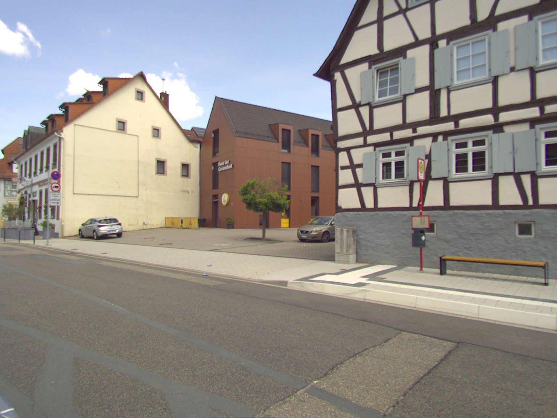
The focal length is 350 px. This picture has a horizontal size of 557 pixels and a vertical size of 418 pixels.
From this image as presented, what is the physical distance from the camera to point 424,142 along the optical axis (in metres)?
10.4

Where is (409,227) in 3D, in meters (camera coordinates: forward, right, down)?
(10.58, 3.84, 0.53)

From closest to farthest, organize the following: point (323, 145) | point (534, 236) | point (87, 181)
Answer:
1. point (534, 236)
2. point (87, 181)
3. point (323, 145)

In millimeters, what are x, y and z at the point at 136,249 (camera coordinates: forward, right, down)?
(18449, -7769, 2168)

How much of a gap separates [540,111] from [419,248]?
4190mm

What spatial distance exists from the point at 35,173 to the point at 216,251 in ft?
80.1

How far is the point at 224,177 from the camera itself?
29.8 meters

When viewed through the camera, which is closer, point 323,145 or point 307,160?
point 307,160

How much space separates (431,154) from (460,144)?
2.45ft

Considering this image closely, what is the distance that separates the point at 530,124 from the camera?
894 centimetres

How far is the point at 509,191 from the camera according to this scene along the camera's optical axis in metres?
9.12

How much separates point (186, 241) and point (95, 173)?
36.0 ft

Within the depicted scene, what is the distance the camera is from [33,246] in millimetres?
21558

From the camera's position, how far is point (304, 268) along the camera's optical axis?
1143 centimetres

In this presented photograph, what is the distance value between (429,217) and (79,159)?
2533 cm

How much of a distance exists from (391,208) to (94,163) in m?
24.2

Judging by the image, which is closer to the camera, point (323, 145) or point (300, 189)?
point (300, 189)

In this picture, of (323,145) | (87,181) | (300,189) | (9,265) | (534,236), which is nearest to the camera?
(534,236)

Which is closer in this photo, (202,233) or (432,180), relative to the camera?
(432,180)

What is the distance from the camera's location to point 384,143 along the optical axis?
438 inches

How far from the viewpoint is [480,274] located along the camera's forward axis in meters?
9.47

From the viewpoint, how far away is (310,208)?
33.1 m

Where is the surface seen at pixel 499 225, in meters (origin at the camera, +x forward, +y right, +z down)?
(9.21, 5.57, 0.40)
